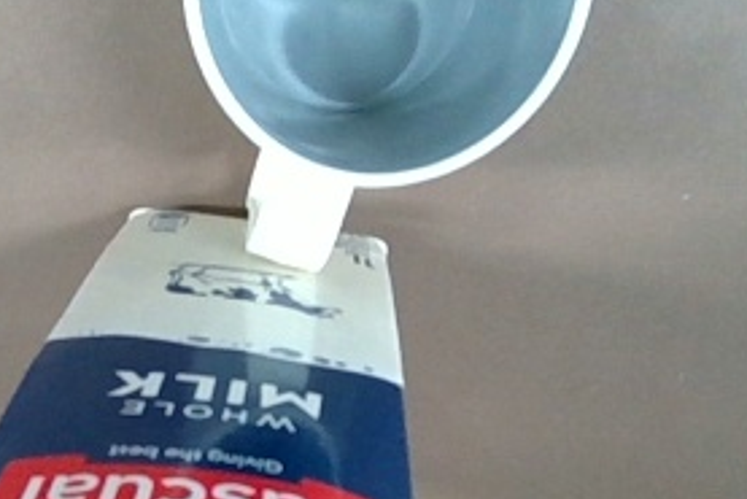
> Locate the handle and estimate the distance from the camera (centimeters). It may not be in the frame, in which case answer 'can't see it'.
292,209, 22.9 cm
> Where along the depth axis is the milk near 206,492, counting from the camera? Use centimeters. Tell me briefly. It may not be in the frame, in which case answer 'can't see it'.
Looks like 14.3 cm.
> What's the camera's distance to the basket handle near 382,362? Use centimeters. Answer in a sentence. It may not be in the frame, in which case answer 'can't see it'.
can't see it
